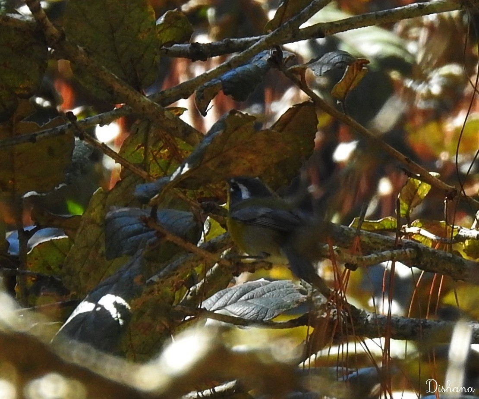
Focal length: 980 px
the brown dried leaf @ (350, 79) aperture needed	1.3 cm
the drooping leaf @ (251, 148) width, estimated	5.6 cm
the small bird @ (272, 229) actual length	13.8 cm
the small bird @ (272, 229) distance to camera	94.3 cm
